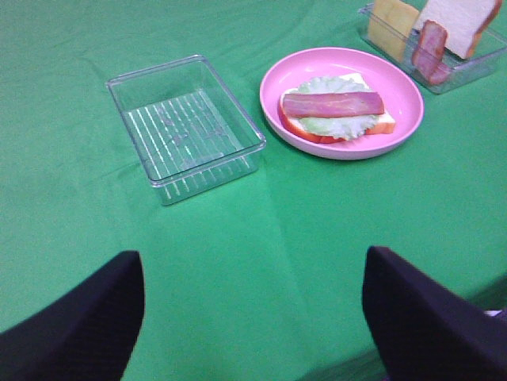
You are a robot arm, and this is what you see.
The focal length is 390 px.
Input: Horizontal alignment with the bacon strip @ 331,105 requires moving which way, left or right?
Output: Right.
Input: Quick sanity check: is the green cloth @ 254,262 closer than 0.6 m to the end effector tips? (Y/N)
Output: Y.
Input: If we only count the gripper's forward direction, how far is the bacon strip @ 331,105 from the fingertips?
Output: 39.3 cm.
